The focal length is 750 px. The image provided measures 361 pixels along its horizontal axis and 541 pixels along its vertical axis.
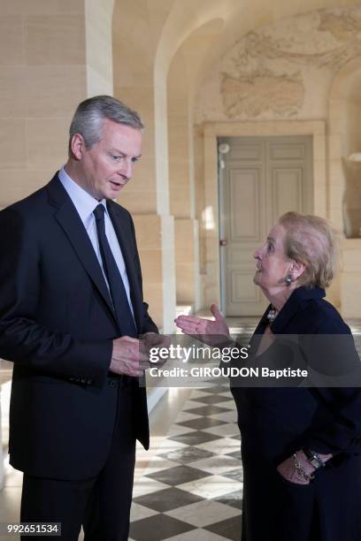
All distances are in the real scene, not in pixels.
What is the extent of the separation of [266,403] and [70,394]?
607 millimetres

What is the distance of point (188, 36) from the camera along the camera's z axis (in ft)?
38.3

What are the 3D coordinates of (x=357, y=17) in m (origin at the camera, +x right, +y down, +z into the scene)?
(3.06, -4.37, 12.91)

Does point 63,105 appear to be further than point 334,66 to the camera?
No

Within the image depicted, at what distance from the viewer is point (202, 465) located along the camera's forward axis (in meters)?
5.07

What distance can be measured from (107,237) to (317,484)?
1.02m

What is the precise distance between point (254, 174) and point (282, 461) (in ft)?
38.1

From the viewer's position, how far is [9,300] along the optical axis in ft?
6.95

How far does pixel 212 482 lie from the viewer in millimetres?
4711

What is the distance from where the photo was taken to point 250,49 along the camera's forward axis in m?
13.2

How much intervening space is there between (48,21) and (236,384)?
389 cm

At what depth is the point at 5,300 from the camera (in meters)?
2.13

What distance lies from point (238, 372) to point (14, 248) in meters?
0.85

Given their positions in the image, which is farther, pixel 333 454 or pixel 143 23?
pixel 143 23

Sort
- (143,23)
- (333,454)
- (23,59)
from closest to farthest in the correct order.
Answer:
(333,454), (23,59), (143,23)

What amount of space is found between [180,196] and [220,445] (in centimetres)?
759

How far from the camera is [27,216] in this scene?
217cm

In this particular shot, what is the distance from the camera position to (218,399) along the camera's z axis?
23.5ft

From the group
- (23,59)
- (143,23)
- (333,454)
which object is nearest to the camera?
(333,454)

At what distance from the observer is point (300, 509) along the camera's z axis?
7.45ft

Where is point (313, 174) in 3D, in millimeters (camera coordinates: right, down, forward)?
(2386, -1720, 13414)

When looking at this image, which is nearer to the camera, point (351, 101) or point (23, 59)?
point (23, 59)

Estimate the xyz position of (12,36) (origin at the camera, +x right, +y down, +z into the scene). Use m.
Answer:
(-1.23, -1.72, 5.50)
